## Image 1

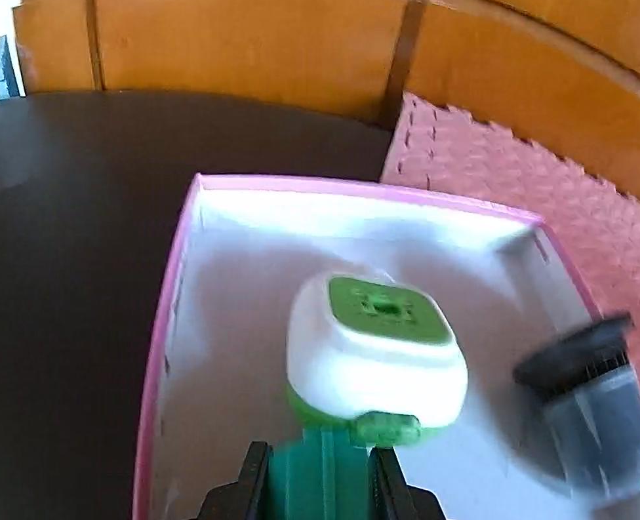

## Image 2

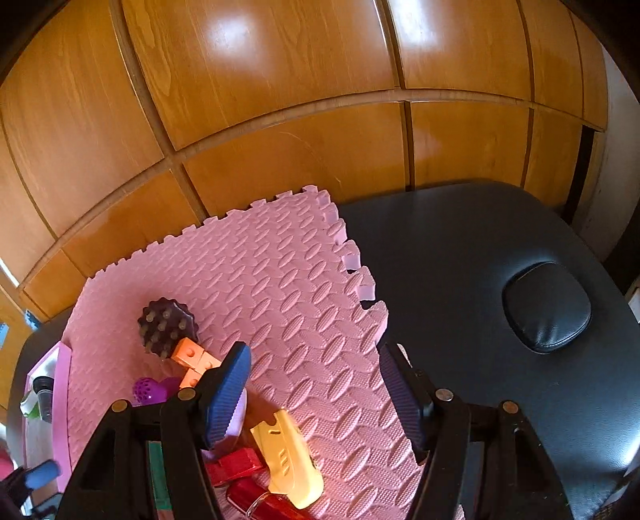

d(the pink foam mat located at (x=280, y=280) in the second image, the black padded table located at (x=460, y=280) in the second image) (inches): 8
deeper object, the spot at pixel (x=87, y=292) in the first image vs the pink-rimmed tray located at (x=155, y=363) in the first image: spot at pixel (x=87, y=292) in the first image
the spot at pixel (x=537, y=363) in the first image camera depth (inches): 5
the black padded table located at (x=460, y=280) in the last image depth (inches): 9
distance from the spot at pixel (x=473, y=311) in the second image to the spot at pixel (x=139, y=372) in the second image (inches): 14
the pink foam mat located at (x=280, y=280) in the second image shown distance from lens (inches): 10
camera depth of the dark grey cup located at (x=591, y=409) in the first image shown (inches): 4
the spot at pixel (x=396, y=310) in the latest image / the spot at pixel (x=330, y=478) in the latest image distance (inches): 6
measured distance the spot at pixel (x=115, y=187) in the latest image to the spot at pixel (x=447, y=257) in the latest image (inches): 21
